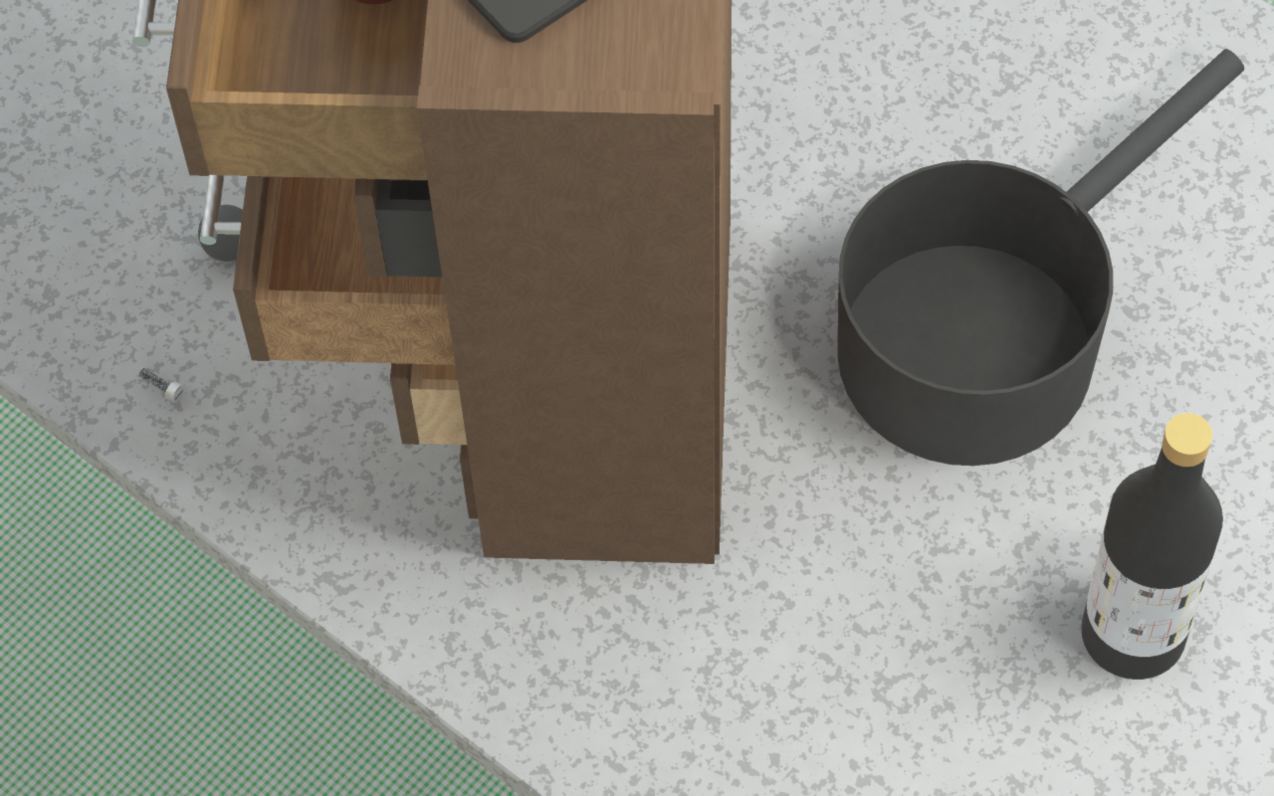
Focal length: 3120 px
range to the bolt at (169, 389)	7.7 ft
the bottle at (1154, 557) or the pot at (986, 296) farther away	the pot
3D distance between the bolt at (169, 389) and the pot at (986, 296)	2.1 ft
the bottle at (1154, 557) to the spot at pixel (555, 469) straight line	1.4 ft
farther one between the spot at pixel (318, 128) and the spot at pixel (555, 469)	the spot at pixel (555, 469)
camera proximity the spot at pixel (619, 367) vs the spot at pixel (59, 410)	the spot at pixel (619, 367)
